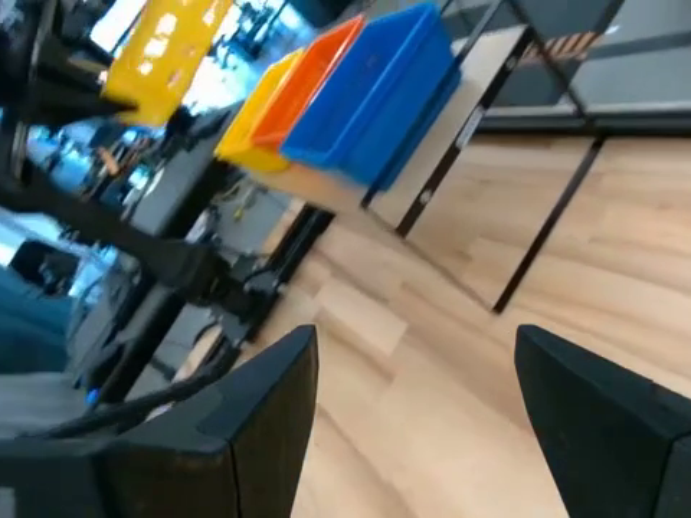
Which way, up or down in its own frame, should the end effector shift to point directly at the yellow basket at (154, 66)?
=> up
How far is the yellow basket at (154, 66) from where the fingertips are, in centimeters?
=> 42.9 cm
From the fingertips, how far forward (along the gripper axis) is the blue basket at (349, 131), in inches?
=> 10.4 in
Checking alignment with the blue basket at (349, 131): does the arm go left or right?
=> left
